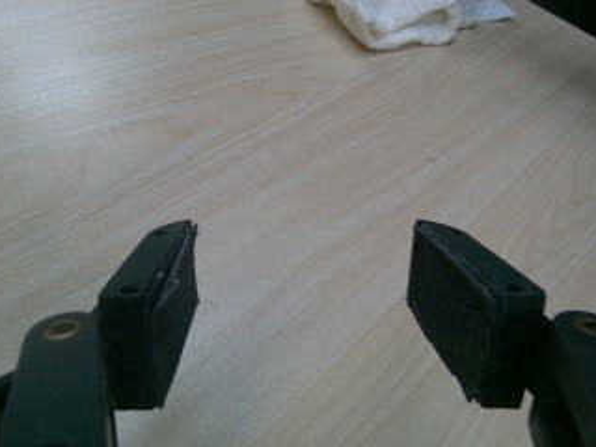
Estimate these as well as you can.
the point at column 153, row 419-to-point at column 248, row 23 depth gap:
6.7 inches
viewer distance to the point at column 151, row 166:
7.6 inches
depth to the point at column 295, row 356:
6.3 inches
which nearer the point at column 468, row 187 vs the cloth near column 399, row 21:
the point at column 468, row 187
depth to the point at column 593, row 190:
11.5 inches
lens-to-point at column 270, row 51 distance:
11.2 inches
